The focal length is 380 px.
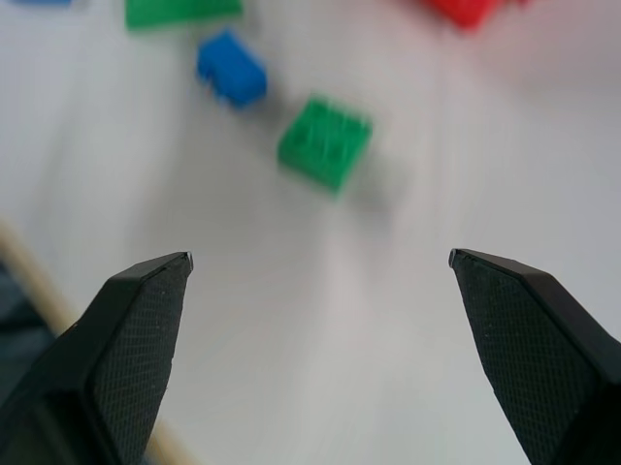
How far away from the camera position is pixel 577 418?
0.193ft

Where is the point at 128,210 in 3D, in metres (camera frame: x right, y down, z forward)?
(-0.079, -0.009, 0.173)

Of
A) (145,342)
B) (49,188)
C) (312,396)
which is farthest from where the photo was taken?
(49,188)

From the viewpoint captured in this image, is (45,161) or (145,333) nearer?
(145,333)

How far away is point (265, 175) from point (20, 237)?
0.360 ft

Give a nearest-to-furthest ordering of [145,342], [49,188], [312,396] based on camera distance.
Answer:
[145,342] < [312,396] < [49,188]

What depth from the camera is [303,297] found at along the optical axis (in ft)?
0.530

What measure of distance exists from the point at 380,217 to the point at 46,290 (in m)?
0.144

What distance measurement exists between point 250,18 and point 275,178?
0.102 m

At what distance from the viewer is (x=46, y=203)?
171mm

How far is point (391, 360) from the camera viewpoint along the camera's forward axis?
0.151 m

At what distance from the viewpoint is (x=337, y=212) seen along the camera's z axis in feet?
0.584

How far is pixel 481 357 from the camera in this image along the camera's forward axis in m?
0.089

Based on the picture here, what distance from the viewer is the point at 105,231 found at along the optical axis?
0.550 feet

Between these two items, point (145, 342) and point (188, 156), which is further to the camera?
point (188, 156)

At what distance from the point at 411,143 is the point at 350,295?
0.084 metres

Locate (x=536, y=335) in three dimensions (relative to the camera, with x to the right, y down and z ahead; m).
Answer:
(0.042, 0.019, 0.068)

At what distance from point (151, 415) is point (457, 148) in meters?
0.176

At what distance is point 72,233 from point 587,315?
182 millimetres

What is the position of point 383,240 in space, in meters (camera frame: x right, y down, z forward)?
(0.036, 0.005, 0.173)

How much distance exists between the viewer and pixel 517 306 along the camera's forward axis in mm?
74

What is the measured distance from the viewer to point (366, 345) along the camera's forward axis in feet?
0.507

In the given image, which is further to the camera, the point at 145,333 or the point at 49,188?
the point at 49,188
